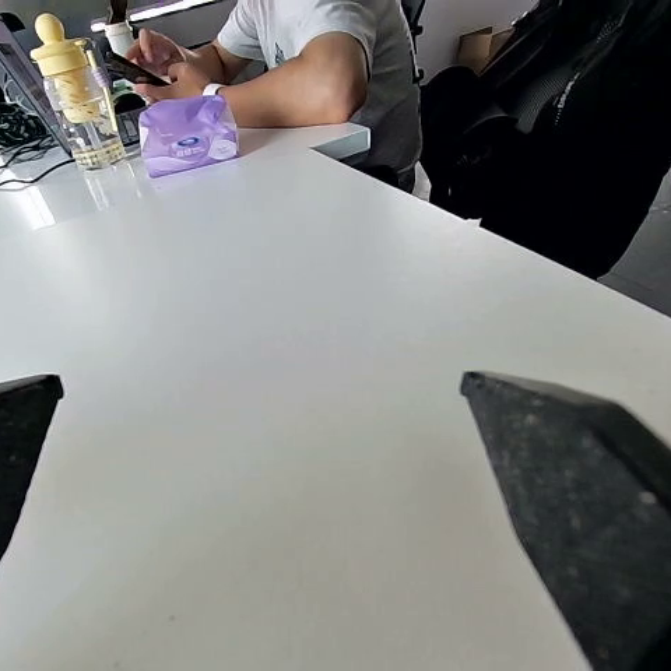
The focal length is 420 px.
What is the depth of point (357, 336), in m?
0.231
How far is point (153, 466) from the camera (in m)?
0.187
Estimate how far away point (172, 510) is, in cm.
16.8
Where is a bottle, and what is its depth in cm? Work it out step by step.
Position in the image: (77, 84)
Endpoints: (51, 100), (108, 76)
Apparent span = sqrt((108 - 51)^2 + (100 - 76)^2) = 62 px
True span: about 8.3 cm
Distance from the camera = focal length * true span / apparent span = 420 * 8.3 / 62 = 56.2 cm
